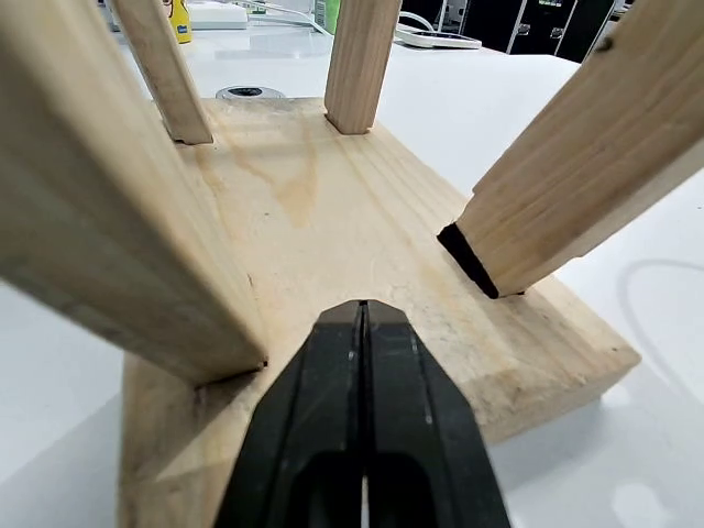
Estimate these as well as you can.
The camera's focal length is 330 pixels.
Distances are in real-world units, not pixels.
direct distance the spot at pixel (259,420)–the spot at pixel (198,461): 0.03 metres
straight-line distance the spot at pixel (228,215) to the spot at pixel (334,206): 0.05 metres
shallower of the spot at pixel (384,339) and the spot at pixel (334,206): The spot at pixel (384,339)
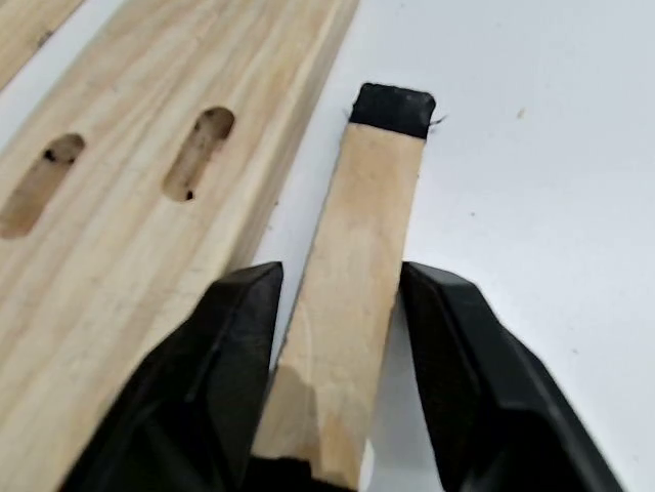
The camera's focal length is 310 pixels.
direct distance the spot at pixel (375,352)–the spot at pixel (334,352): 0.01 metres
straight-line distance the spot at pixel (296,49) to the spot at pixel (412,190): 0.08 metres
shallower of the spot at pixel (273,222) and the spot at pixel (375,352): The spot at pixel (375,352)
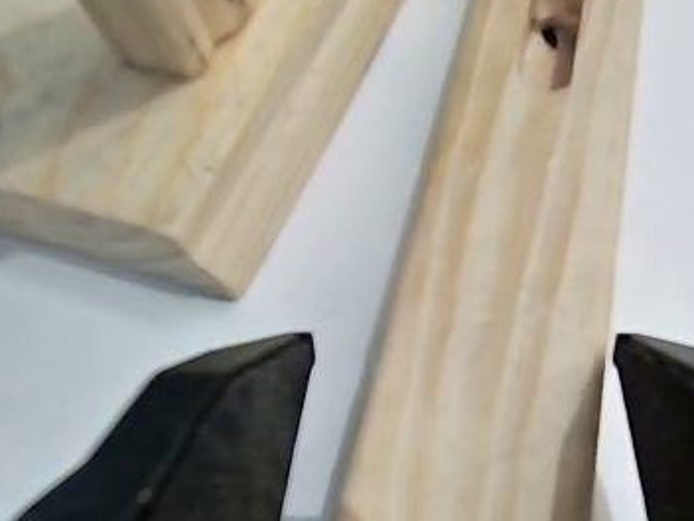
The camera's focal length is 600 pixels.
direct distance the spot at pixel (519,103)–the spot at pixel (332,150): 0.05 metres
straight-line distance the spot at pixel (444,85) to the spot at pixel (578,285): 0.07 metres
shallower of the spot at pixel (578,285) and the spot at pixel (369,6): The spot at pixel (578,285)
